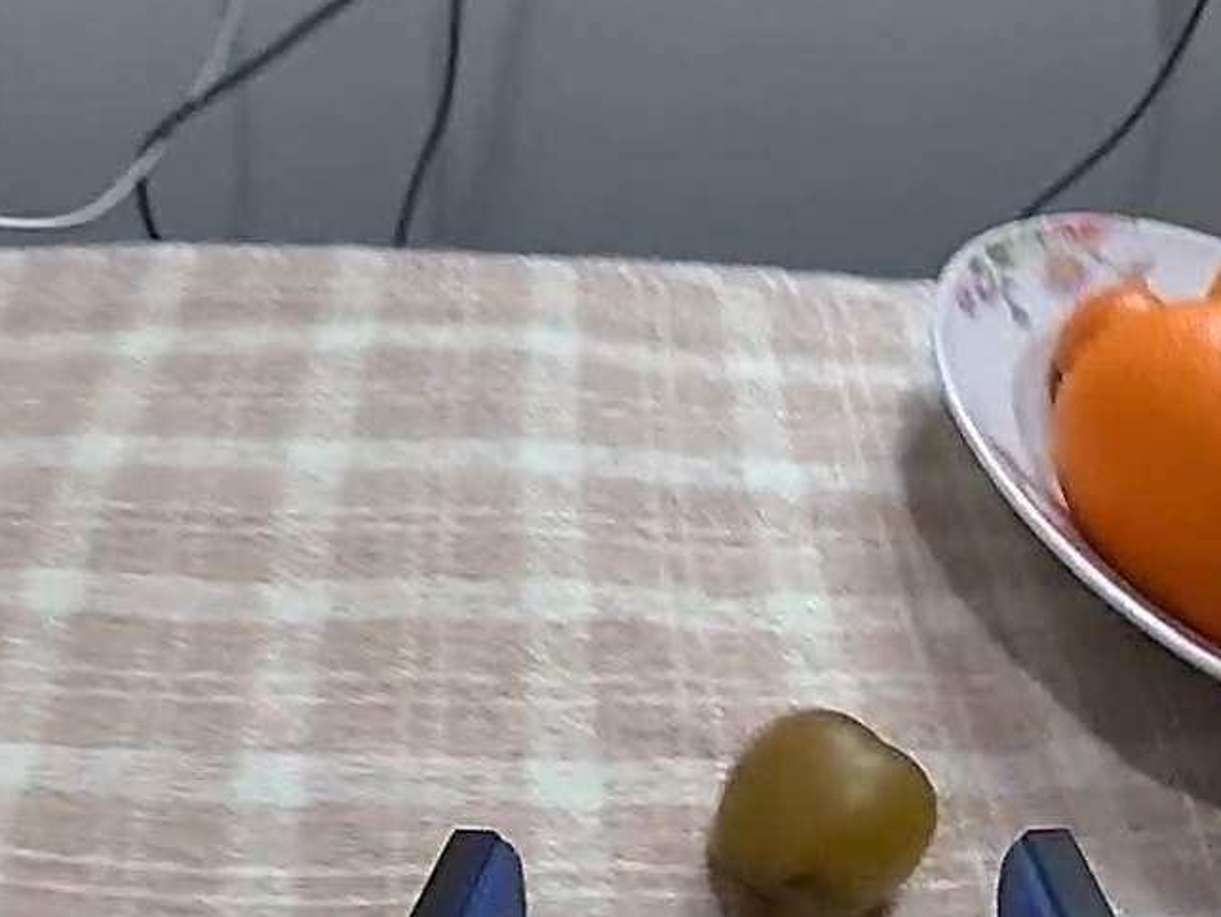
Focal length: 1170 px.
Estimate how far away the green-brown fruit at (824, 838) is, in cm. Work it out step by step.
Physical span ≈ 3.2 cm
Opposite edges: (729, 775), (902, 890)
Apparent span = √((902 − 729)² + (890 − 775)²) = 208 px
Depth = focal length × physical span / apparent span = 1170 × 3.2 / 208 = 18.0 cm
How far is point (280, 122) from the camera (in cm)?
40.3
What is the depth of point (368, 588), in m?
0.21
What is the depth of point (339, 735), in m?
0.18
